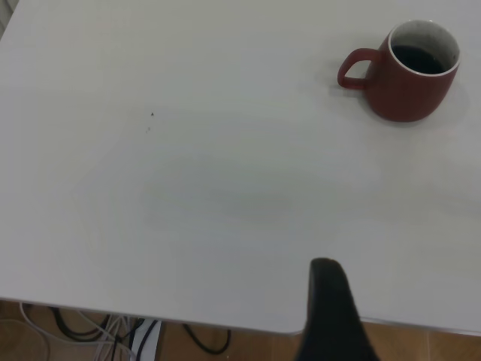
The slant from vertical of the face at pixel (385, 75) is 1°.
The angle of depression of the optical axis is 64°.
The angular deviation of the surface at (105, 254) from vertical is 90°.
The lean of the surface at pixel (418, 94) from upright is 0°.
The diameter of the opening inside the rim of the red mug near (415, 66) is 73 millimetres.
